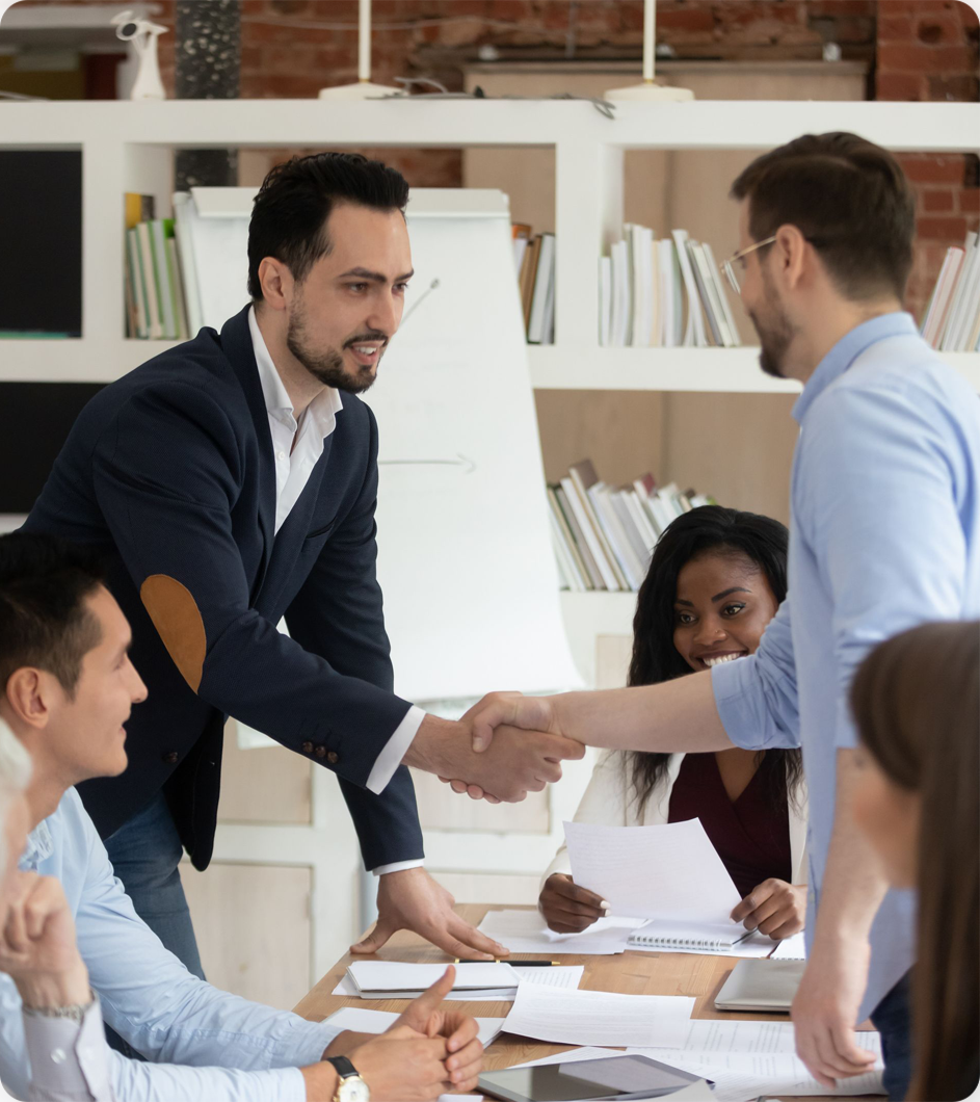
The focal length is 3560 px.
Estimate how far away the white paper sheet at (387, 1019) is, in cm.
451.6
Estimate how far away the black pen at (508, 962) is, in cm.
473.0
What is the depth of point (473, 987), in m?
4.656
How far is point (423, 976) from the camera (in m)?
4.673
